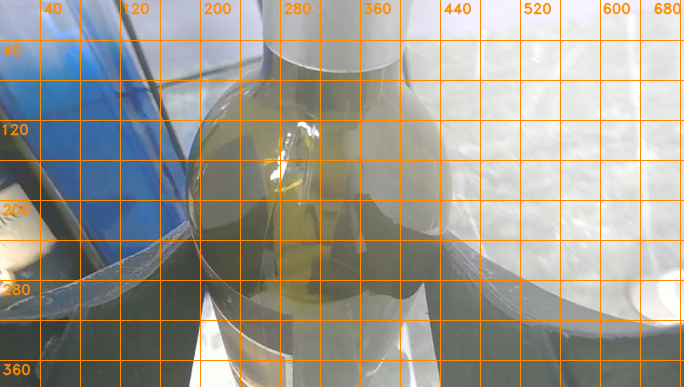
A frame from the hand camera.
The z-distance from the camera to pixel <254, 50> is 406 mm.
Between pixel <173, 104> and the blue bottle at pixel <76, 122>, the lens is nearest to the blue bottle at pixel <76, 122>.
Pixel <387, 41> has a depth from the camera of 75 mm.
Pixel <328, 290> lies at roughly 95 mm from the camera.
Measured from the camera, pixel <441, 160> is 102 mm away.
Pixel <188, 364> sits 116 mm from the camera.
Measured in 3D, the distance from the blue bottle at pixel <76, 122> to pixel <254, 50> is 209 mm.
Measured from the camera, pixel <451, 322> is 110 mm away.
